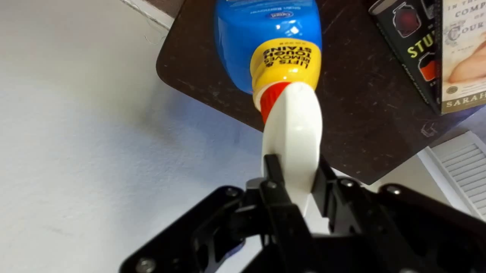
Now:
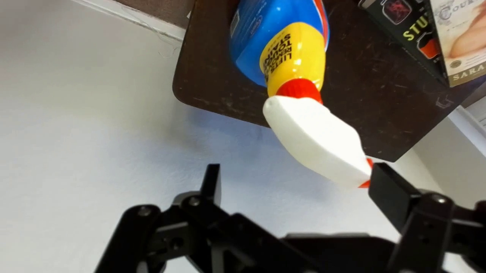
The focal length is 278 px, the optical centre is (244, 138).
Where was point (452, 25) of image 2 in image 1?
[458, 47]
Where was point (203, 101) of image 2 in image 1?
[188, 85]
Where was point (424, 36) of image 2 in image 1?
[427, 56]
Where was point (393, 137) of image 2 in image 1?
[374, 158]
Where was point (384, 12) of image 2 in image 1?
[394, 21]
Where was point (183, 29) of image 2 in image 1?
[174, 19]
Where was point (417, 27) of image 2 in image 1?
[422, 45]
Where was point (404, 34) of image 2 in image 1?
[409, 50]
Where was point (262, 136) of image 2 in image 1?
[239, 139]
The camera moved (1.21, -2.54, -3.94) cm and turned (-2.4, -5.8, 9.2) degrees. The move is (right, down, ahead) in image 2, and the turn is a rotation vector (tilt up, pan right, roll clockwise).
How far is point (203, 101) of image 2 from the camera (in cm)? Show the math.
In image 1: (188, 85)
Lens distortion: small
Corrected for the turn = (188, 85) rotated by (2.4, 5.8, -9.2) degrees = (208, 81)
Parallax in y = 81 − 101 = -20 px
Pixels from centre = 81 − 138 = -57 px
Depth = (focal length × move down − pixels from centre × move ahead) ÷ parallax = (278 × (-2.54) − (-57) × (-3.94)) ÷ (-20) = (-706.12 − 224.58) ÷ (-20) = -930.7 ÷ (-20) = 46.5 cm
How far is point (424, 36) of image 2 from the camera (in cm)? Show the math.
In image 1: (427, 56)
Lens distortion: small
Corrected for the turn = (427, 56) rotated by (2.4, 5.8, -9.2) degrees = (455, 3)
Parallax in y = 3 − 36 = -33 px
Pixels from centre = 3 − 138 = -135 px
Depth = (focal length × move down − pixels from centre × move ahead) ÷ parallax = (278 × (-2.54) − (-135) × (-3.94)) ÷ (-33) = (-706.12 − 531.9) ÷ (-33) = -1238.02 ÷ (-33) = 37.5 cm
